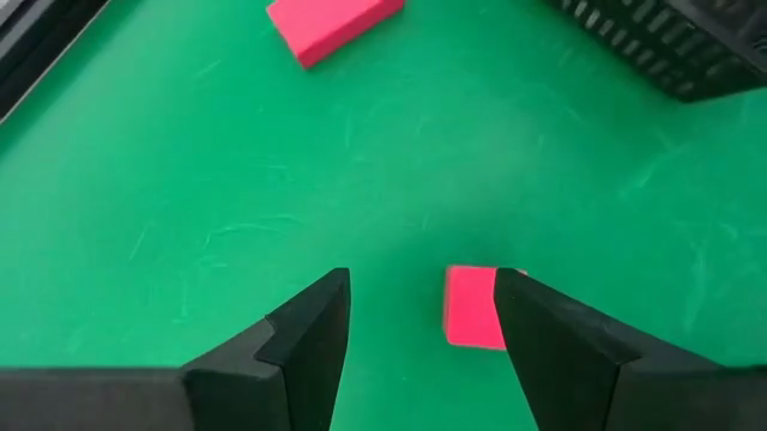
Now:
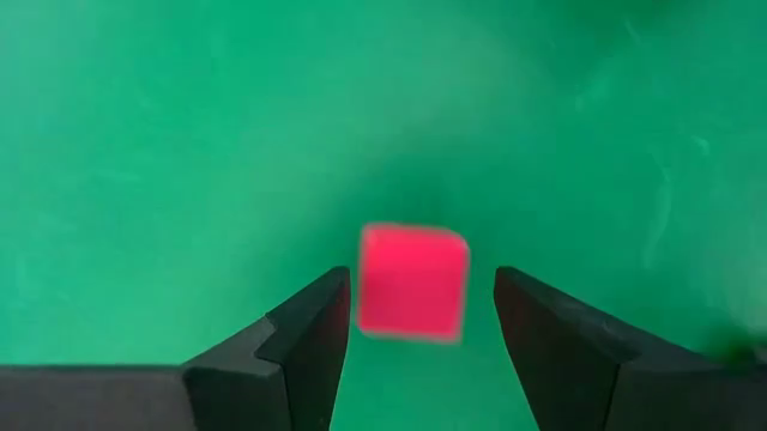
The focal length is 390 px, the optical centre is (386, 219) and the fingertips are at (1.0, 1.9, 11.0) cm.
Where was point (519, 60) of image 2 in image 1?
[572, 158]
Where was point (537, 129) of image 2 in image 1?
[587, 211]
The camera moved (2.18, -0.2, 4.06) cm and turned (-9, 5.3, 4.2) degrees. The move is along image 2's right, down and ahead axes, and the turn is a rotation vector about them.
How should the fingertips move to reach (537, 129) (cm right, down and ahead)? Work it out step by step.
Match in image 1: (587, 211)
Lens distortion: small
Corrected for the turn = (587, 211) rotated by (9, -5.3, -4.2) degrees = (543, 137)
Disparity in y = 137 − 129 = 8 px, too small to triangulate
Estimated depth ≈ 14.8 cm
Right of the camera = (x − centre x) × depth ÷ focal length = (537 − 386) × 14.8 ÷ 390 = 5.7 cm
Down from the camera = (y − centre y) × depth ÷ focal length = (129 − 219) × 14.8 ÷ 390 = -3.4 cm
From the fingertips = (right, down, depth) − fingertips = (5.7, -3.4, 14.8) − (1.0, 1.9, 11.0) = (4.7, -5.3, 3.8) cm
Between the fingers? no
